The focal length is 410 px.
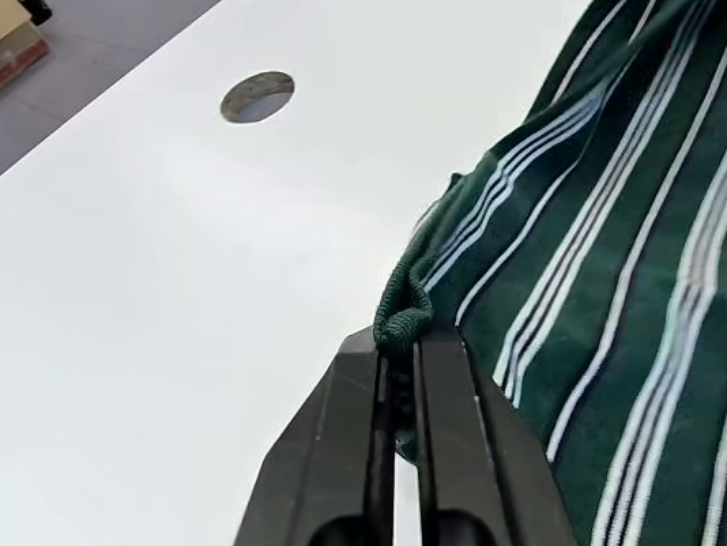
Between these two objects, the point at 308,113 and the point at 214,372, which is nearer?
the point at 214,372

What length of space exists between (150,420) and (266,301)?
0.077 m

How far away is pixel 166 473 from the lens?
177mm

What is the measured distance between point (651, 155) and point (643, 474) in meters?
0.144

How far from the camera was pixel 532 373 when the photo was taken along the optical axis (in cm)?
14.8

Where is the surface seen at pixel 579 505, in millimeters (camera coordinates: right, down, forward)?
(68, 73, 122)

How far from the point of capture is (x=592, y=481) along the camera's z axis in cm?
12.6

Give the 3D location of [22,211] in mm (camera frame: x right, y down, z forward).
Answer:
(-238, -42, 304)

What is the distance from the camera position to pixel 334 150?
270 mm

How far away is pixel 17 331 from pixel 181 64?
9.47 inches

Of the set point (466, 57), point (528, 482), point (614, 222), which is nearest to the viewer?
point (528, 482)

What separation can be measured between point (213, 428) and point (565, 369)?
0.151 m

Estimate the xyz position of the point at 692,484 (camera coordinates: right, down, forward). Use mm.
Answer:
(104, 67, 120)

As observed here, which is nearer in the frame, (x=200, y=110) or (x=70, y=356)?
(x=70, y=356)

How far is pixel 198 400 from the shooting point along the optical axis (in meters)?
0.194

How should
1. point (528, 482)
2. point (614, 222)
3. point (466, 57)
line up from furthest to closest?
point (466, 57) → point (614, 222) → point (528, 482)

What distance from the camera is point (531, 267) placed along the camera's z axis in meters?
0.170

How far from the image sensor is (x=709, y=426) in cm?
12.7

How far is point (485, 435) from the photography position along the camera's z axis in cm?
5.9

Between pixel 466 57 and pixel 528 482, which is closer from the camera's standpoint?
pixel 528 482

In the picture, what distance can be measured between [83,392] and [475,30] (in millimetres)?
327

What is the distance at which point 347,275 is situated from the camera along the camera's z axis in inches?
8.29

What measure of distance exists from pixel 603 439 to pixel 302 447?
0.119 meters
